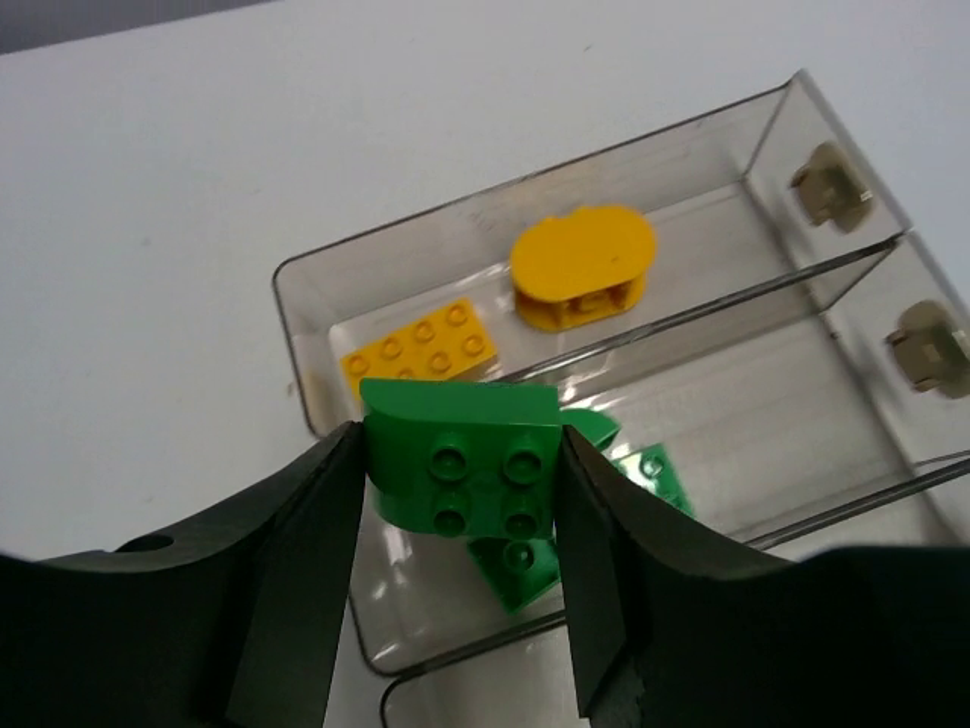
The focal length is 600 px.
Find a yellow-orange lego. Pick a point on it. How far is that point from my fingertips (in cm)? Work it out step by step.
Where the fingertips would meet: at (460, 439), depth ~ 14.9 cm
Yellow-orange lego: at (581, 264), depth ~ 25.1 cm
Ahead = object depth - fingertip depth = 25.1 - 14.9 = 10.2 cm
Right of the fingertips ~ 4.7 cm
Down from the fingertips ~ -6.2 cm
Straight-line distance = sqrt(ahead**2 + right**2 + down**2) = sqrt(10.2**2 + 4.7**2 + (-6.2)**2) = 12.8 cm
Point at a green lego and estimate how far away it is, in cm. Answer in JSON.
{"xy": [463, 454], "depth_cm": 12.7}
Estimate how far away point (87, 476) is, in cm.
27.6
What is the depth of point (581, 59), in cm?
32.8
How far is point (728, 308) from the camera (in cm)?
21.6
